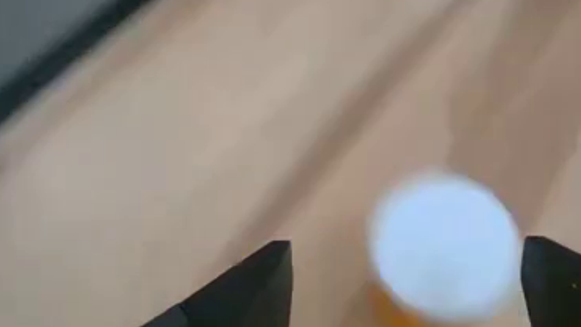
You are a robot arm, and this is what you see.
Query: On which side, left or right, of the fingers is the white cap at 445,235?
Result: Right.
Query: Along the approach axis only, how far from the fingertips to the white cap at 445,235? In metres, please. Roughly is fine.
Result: 0.04 m.
